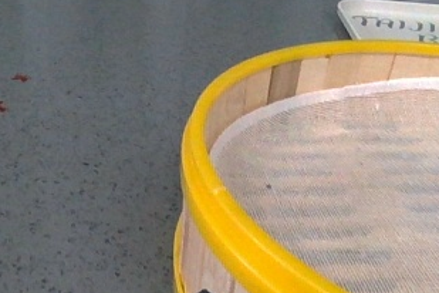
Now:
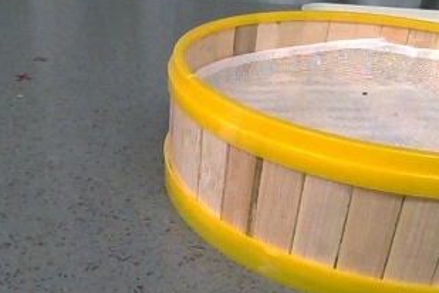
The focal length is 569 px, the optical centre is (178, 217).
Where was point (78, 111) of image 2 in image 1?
[62, 164]
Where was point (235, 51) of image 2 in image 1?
[270, 97]
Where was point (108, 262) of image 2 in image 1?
out of view
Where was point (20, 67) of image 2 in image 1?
out of view
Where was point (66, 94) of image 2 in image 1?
[48, 135]
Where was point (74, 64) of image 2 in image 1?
[63, 85]
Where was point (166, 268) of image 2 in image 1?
out of view
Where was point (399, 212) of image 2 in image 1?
out of view
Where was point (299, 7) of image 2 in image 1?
[331, 2]
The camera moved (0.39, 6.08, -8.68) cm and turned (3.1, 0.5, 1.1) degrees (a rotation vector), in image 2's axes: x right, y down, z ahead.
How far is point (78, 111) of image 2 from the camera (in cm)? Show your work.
Same point in image 1: (62, 164)
Lens distortion: small
With the camera's turn undone = (62, 164) rotated by (-3.1, -0.5, -1.1) degrees = (57, 197)
Disparity in y = 197 - 111 = 86 px
Pixels from centre = 197 - 217 = -20 px
Depth = (focal length × move down - pixels from centre × move ahead) / disparity = (569 × 6.08 - (-20) × (-8.68)) / 86 = (3459.52 - 173.6) / 86 = 3285.92 / 86 = 38.2 cm
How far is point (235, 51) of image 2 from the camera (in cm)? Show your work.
Same point in image 1: (270, 97)
Lens distortion: small
With the camera's turn undone = (270, 97) rotated by (-3.1, -0.5, -1.1) degrees = (262, 127)
Disparity in y = 127 - 51 = 76 px
Pixels from centre = 127 - 217 = -90 px
Depth = (focal length × move down - pixels from centre × move ahead) / disparity = (569 × 6.08 - (-90) × (-8.68)) / 76 = (3459.52 - 781.2) / 76 = 2678.32 / 76 = 35.2 cm
